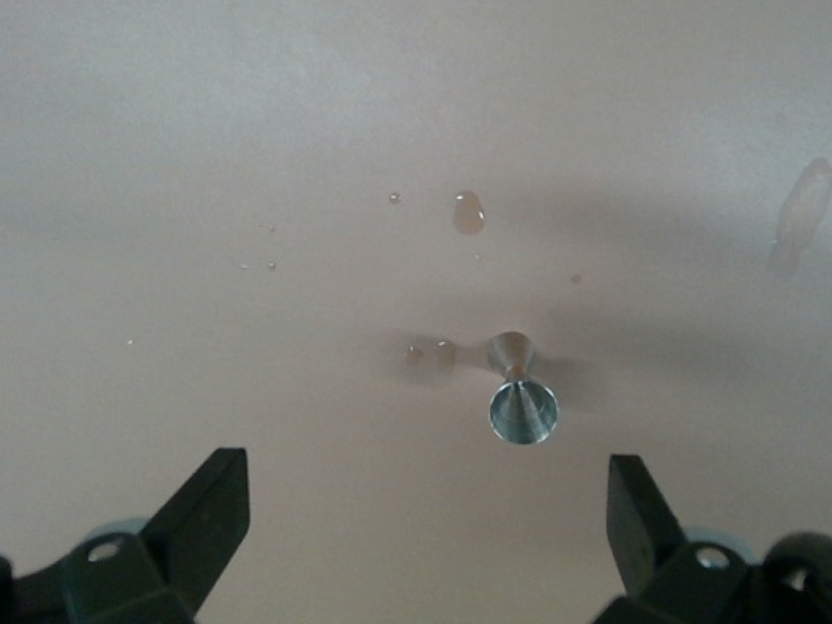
What's the range from the camera to the small steel hourglass jigger?
[a] 43.3 centimetres
[b] 62.8 centimetres

[a] 43.3 centimetres

What's the left-right separation from the fingertips to the small steel hourglass jigger?
[a] left 4.9 centimetres
[b] right 4.9 centimetres

[b] right 4.9 centimetres

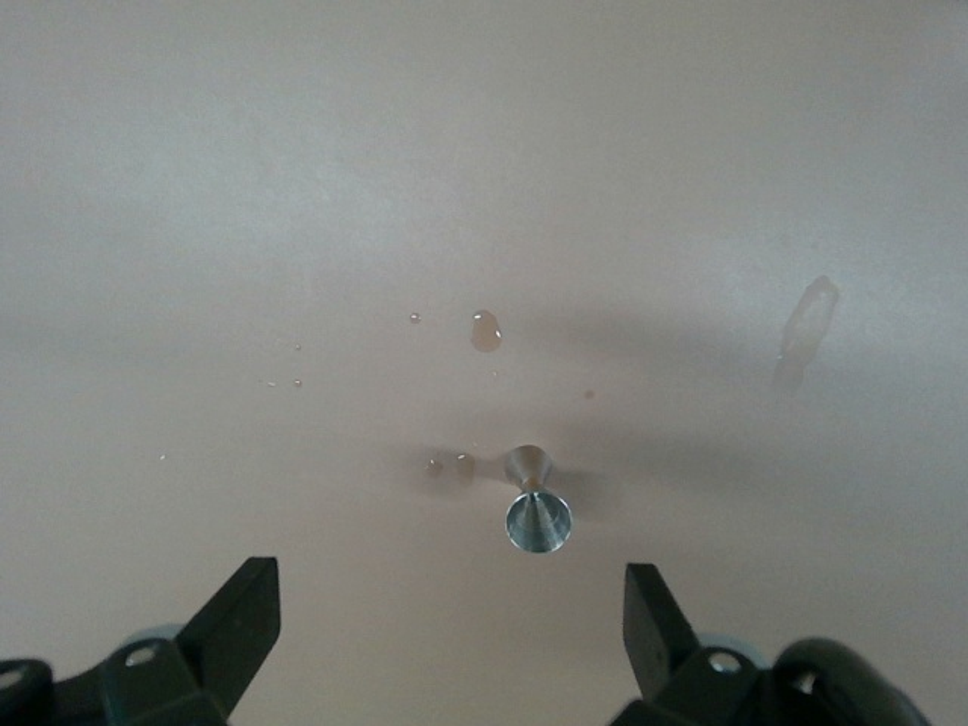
What's the range from the camera to the small steel hourglass jigger?
[a] 94.2 centimetres
[b] 43.4 centimetres

[b] 43.4 centimetres

What's the left-right separation from the fingertips to the small steel hourglass jigger?
[a] right 4.7 centimetres
[b] left 4.7 centimetres

[a] right 4.7 centimetres

